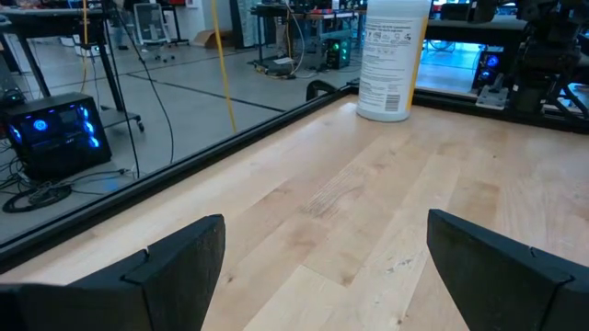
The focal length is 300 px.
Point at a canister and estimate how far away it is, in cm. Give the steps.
Position in the image: (394, 56)
Edges: (362, 56), (418, 62)
Size in the image = sqrt((418 - 362)^2 + (62 - 56)^2) = 56 px
Physical size: about 10.1 cm
Depth = focal length * physical size / size in the image = 300 * 10.1 / 56 = 54.1 cm
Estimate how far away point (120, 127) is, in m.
2.70
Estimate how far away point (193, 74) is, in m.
4.53
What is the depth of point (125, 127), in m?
2.70
